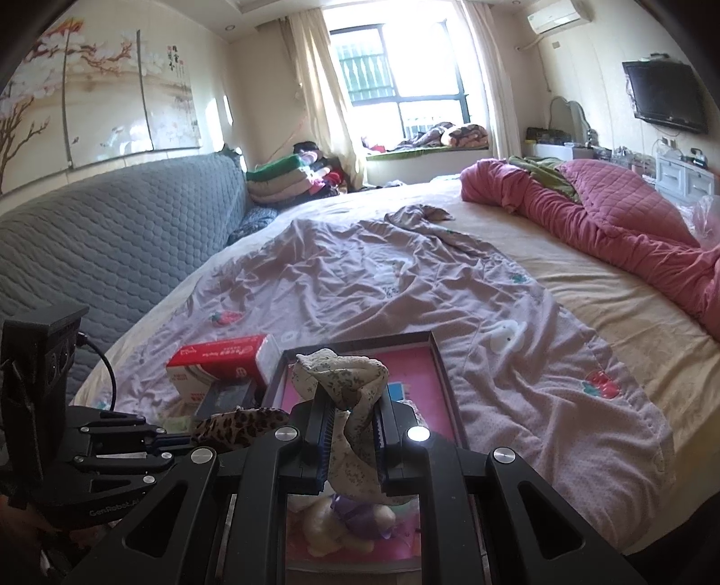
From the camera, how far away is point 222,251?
1190mm

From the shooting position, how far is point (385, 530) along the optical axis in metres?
0.151

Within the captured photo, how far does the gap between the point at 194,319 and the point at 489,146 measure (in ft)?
10.548

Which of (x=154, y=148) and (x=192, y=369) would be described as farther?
(x=154, y=148)

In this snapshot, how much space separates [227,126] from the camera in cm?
195.4

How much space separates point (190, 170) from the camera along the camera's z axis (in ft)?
3.928

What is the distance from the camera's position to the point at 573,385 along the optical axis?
0.263 m

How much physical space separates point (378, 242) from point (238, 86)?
291.2cm

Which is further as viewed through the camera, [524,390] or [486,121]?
[486,121]

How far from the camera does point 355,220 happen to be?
1022 millimetres

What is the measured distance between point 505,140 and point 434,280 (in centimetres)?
281.0

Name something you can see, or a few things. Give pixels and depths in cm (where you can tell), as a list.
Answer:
- leopard cloth (239, 423): 14.3 cm
- cream floral soft cloth (347, 374): 10.0 cm
- grey headboard (113, 243)

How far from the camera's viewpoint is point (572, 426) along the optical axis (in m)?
0.218

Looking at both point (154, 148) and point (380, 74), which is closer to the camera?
point (154, 148)

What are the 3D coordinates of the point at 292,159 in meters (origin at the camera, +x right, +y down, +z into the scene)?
(-0.449, -1.075, 1.765)

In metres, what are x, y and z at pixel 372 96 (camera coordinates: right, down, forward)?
(0.230, -2.725, 2.825)

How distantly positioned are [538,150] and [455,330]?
3.026 metres

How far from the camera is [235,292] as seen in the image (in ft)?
2.293
